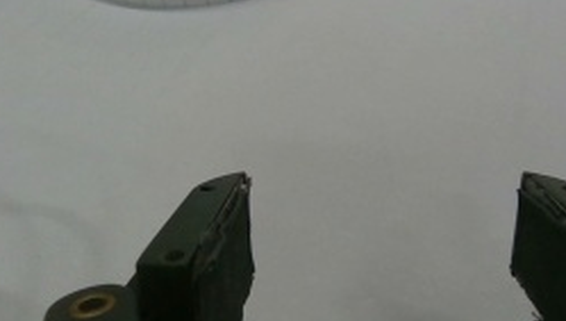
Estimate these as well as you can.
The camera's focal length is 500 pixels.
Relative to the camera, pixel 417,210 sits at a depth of 15 centimetres.
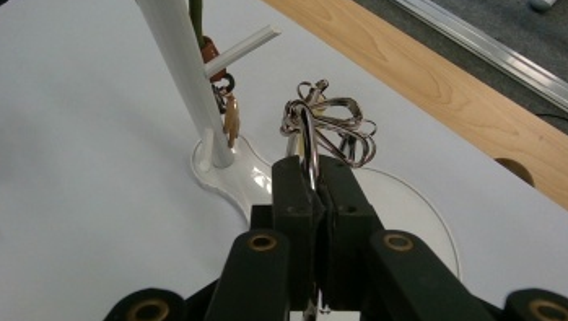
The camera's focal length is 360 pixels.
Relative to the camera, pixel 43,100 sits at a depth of 36 centimetres.
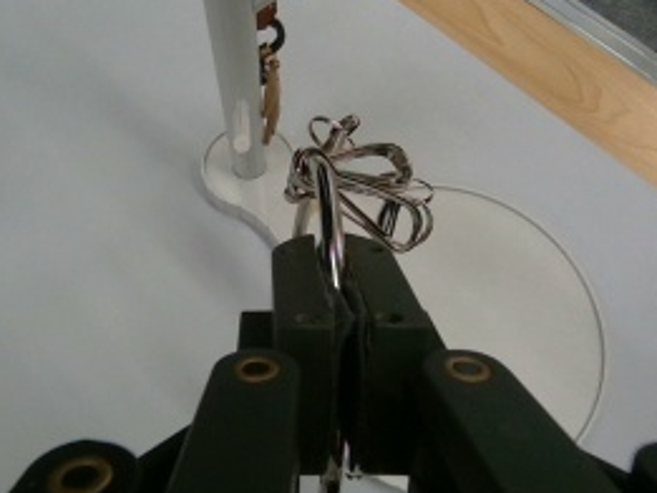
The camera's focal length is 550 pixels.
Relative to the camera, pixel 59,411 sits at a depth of 28 centimetres.
